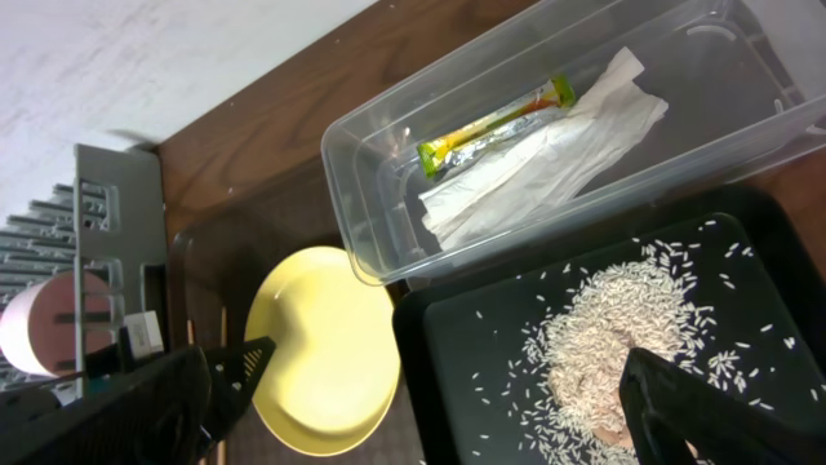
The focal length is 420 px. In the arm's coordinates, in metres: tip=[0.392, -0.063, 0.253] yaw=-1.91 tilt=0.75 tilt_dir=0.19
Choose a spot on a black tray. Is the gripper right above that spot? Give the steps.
Black tray: at (781, 295)
Spot straight below the gripper: (554, 337)
Error right in the picture ≈ 0.144 m
Error up in the picture ≈ 0.031 m
Picture right, in the arm's axes = (cos(yaw), sin(yaw)) = (cos(-1.91), sin(-1.91)) = (-0.333, -0.943)
Picture up, in the arm's axes = (-sin(yaw), cos(yaw)) = (0.943, -0.333)
Move = error right × picture right + error up × picture up = 0.144 × (-0.333, -0.943) + 0.031 × (0.943, -0.333) = (-0.019, -0.146) m
Target = tip + move = (0.392, -0.063) + (-0.019, -0.146) = (0.373, -0.209) m
Length of the move = √((-0.019)² + (-0.146)²) = 0.147 m
Lined up (within 0.02 m)? 0.147 ≥ 0.02, so no
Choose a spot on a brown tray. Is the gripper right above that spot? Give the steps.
Brown tray: at (227, 251)
Spot straight below the gripper: (554, 337)
Error right in the picture ≈ -0.354 m
Error up in the picture ≈ 0.087 m
Picture right, in the arm's axes = (cos(yaw), sin(yaw)) = (cos(-1.91), sin(-1.91)) = (-0.333, -0.943)
Picture up, in the arm's axes = (-sin(yaw), cos(yaw)) = (0.943, -0.333)
Move = error right × picture right + error up × picture up = -0.354 × (-0.333, -0.943) + 0.087 × (0.943, -0.333) = (0.200, 0.305) m
Target = tip + move = (0.392, -0.063) + (0.200, 0.305) = (0.592, 0.242) m
Length of the move = √(0.200² + 0.305²) = 0.365 m
Lined up (within 0.02 m)? 0.365 ≥ 0.02, so no
